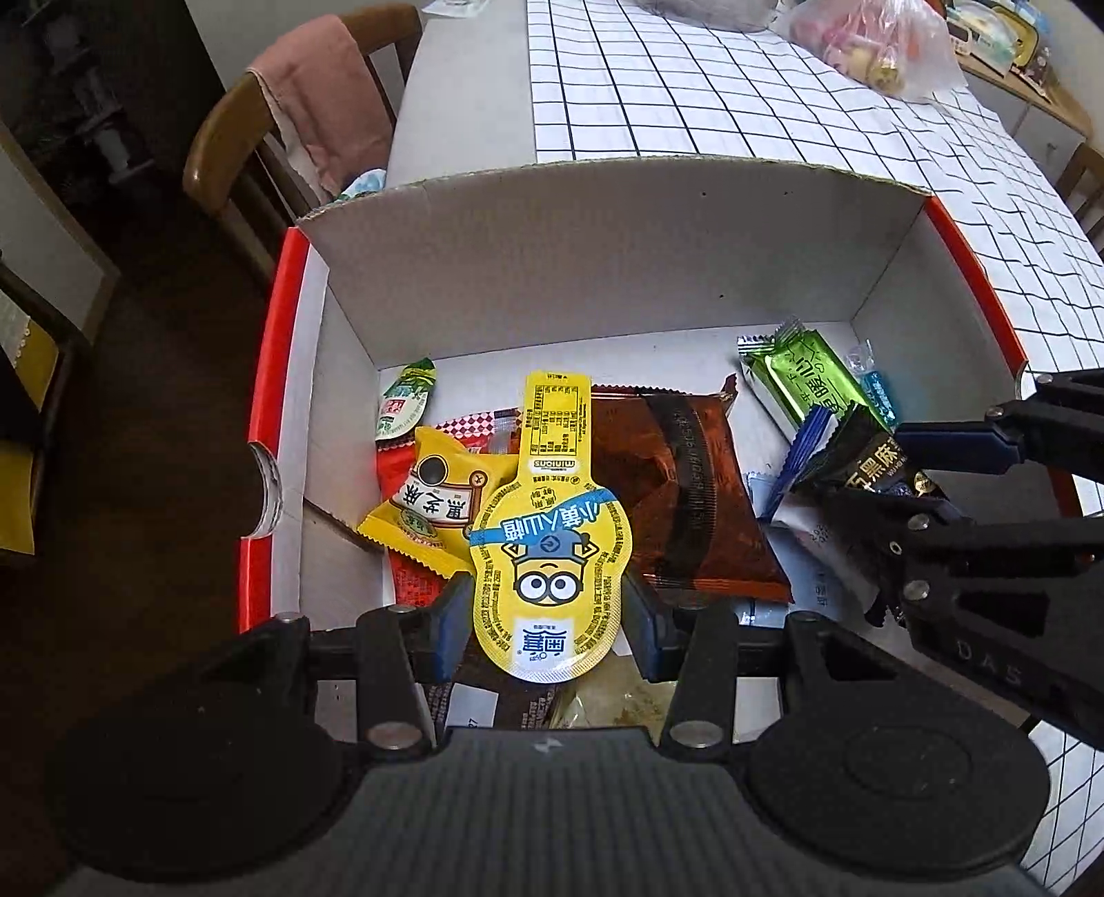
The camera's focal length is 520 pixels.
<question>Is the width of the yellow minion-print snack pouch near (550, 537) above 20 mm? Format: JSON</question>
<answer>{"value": true}</answer>
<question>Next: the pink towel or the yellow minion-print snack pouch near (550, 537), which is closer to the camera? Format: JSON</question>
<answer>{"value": "yellow minion-print snack pouch"}</answer>
